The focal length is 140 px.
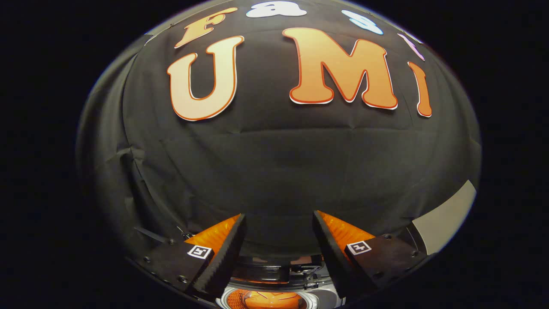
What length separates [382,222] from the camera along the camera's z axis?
63.1 cm

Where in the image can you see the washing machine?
(274, 295)

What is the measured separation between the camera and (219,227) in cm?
10.9

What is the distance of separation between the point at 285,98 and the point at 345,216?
655 millimetres

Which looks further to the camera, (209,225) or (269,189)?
(209,225)

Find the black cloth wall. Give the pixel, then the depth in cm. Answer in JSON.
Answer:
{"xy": [274, 163], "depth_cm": 48.5}

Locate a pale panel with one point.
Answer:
(446,214)

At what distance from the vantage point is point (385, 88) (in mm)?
316

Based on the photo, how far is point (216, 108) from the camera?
15.79 inches

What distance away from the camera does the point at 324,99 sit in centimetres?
36.7

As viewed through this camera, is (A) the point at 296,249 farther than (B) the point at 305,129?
Yes

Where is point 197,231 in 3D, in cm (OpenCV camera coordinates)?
(-54.7, 55.2, 71.2)

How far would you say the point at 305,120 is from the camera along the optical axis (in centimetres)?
40.5

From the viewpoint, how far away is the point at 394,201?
54.2cm

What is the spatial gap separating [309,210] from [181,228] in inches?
30.67

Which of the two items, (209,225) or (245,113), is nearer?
(245,113)

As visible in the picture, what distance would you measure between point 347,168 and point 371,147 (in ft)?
0.42

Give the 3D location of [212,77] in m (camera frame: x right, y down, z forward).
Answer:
(-0.214, -0.308, 0.347)

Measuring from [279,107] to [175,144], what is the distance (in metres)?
0.48

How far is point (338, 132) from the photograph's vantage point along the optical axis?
0.41m
